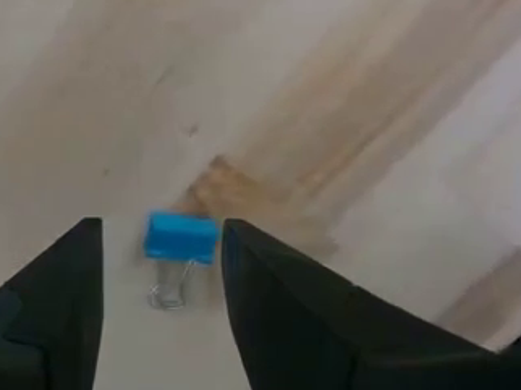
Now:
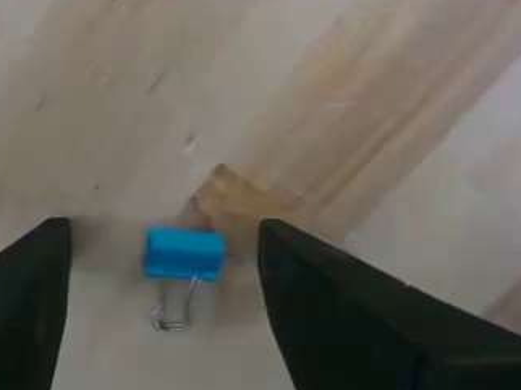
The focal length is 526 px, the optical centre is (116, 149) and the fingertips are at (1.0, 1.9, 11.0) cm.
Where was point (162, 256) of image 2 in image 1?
[161, 239]
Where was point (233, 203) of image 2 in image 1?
[228, 192]
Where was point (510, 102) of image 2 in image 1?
[482, 110]
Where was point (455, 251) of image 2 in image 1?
[426, 246]
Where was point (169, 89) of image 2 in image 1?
[174, 85]
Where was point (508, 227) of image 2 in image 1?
[475, 225]
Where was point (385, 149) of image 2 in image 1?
[369, 148]
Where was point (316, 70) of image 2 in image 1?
[308, 74]
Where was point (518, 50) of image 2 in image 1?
[490, 62]
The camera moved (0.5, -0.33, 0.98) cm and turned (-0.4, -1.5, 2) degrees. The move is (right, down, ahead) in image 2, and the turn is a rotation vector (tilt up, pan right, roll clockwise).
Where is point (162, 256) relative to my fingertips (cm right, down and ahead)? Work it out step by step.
In image 1: (161, 239)
Lens distortion: small
With the camera's turn undone = (161, 239) rotated by (0.4, 1.5, -2) degrees = (178, 234)
Parallax in y = 234 - 256 = -22 px
Pixels from centre = 234 - 149 = 85 px
Depth = (focal length · move down - pixels from centre · move ahead) / parallax = (526 · (-0.33) - 85 · 0.98) / (-22) = (-173.58 - 83.3) / (-22) = -256.88 / (-22) = 11.7 cm
Right of the camera = (x - centre x) · depth / focal length = (162 - 116) · 11.7 / 526 = 1.0 cm
Down from the camera = (y - centre y) · depth / focal length = (256 - 149) · 11.7 / 526 = 2.4 cm
From the fingertips = (right, down, depth) - fingertips = (1.0, 2.4, 11.7) - (1.0, 1.9, 11.0) = (0.0, 0.5, 0.7) cm
Between the fingers? maybe
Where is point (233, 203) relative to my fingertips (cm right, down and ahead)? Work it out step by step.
In image 1: (228, 192)
Lens distortion: small
With the camera's turn undone = (228, 192) rotated by (0.4, 1.5, -2) degrees = (244, 184)
Parallax in y = 184 - 203 = -19 px
Pixels from centre = 184 - 149 = 35 px
Depth = (focal length · move down - pixels from centre · move ahead) / parallax = (526 · (-0.33) - 35 · 0.98) / (-19) = (-173.58 - 34.3) / (-19) = -207.88 / (-19) = 10.9 cm
Right of the camera = (x - centre x) · depth / focal length = (233 - 116) · 10.9 / 526 = 2.4 cm
Down from the camera = (y - centre y) · depth / focal length = (203 - 149) · 10.9 / 526 = 1.1 cm
From the fingertips = (right, down, depth) - fingertips = (2.4, 1.1, 10.9) - (1.0, 1.9, 11.0) = (1.4, -0.8, -0.1) cm
Between the fingers? yes
